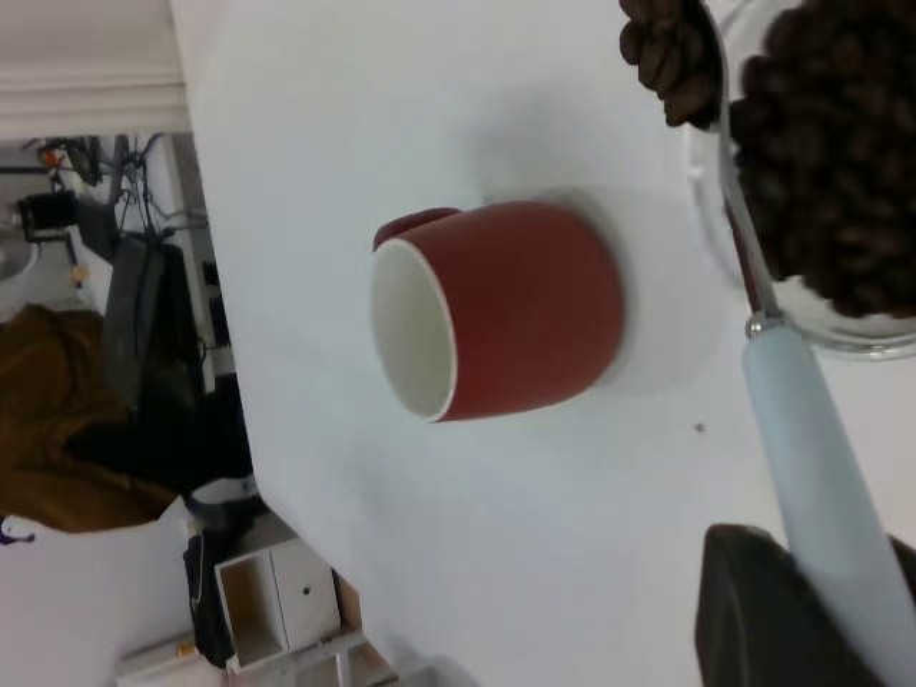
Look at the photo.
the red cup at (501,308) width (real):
11 cm
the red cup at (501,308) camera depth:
34 cm
